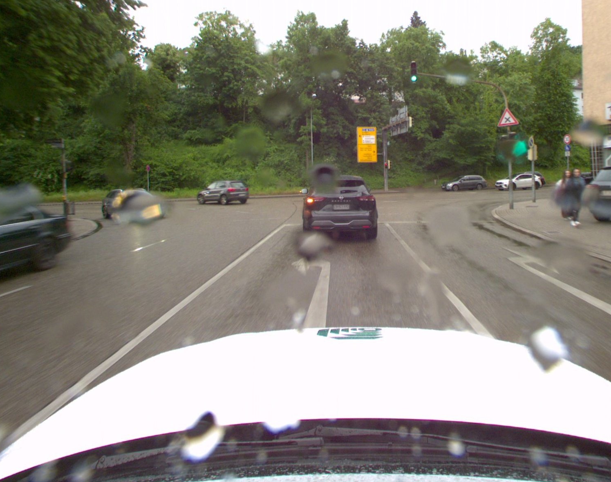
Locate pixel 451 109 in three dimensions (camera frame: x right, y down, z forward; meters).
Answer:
(18.69, -16.48, 47.15)

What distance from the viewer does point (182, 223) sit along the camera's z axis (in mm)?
16426

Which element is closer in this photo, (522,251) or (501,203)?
(522,251)

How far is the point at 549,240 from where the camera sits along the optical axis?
8.79 meters

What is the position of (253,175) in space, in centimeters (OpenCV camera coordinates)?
(-539, -701, 4222)

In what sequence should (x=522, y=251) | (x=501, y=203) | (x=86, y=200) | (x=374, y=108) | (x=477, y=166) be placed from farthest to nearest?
1. (x=477, y=166)
2. (x=374, y=108)
3. (x=86, y=200)
4. (x=501, y=203)
5. (x=522, y=251)

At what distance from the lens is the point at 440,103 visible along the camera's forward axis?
144 ft

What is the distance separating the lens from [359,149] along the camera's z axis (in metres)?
38.4

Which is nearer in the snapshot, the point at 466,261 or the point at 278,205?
the point at 466,261

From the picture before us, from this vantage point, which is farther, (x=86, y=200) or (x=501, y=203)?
(x=86, y=200)

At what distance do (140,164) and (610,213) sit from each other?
41.3 m

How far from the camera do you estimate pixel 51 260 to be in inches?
332

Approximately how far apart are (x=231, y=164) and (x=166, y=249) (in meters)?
35.8

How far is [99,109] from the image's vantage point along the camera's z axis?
122 ft

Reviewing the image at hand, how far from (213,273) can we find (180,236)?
595 centimetres

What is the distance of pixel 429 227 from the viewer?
11.8 m

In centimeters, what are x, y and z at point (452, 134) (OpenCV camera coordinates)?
(1614, -1146, 4102)

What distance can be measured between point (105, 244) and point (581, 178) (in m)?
13.2

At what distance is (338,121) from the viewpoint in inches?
1701

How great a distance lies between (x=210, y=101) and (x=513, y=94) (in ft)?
125

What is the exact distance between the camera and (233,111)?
56733 millimetres

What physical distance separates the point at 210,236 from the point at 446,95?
46771 millimetres

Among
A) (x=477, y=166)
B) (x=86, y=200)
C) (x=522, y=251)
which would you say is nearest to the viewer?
(x=522, y=251)
